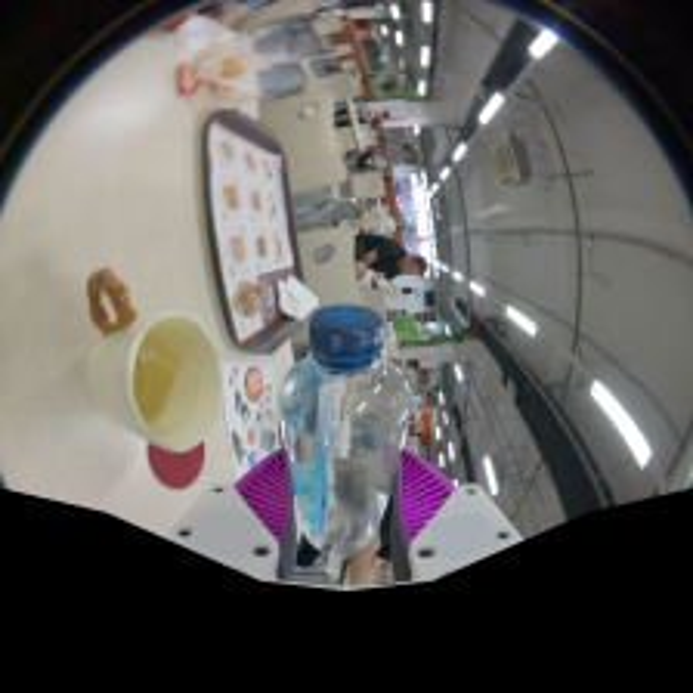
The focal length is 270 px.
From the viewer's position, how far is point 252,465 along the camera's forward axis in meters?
0.380

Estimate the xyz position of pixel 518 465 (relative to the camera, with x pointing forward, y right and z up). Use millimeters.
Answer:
(4089, 3318, -2352)

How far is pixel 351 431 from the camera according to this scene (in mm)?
89

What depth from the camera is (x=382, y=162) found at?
4899 millimetres

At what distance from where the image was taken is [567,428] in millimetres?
2225

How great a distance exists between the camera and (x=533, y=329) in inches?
119.34

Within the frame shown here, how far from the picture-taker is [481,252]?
563.0cm

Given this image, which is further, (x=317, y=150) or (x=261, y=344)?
(x=317, y=150)

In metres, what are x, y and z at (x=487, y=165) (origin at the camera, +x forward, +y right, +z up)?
(4.103, 2.905, 3.750)

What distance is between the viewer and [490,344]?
5329 mm

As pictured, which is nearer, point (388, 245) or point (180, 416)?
point (180, 416)

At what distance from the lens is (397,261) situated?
2337 mm

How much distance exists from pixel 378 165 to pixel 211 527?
6.315 meters

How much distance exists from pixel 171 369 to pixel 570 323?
4.116 m

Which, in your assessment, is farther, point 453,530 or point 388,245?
point 388,245

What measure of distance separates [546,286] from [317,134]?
163.84 inches

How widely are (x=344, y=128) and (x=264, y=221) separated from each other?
301.7cm

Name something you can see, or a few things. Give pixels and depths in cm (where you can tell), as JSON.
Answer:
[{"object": "blue cap", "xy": [344, 329]}, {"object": "dish", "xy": [211, 57]}, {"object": "tray", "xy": [249, 202], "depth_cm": 39.3}, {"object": "clear plastic water bottle", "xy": [341, 434]}, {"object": "dark red coaster", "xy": [174, 465], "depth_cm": 22.9}, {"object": "pale yellow cup", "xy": [174, 375], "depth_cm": 19.2}]
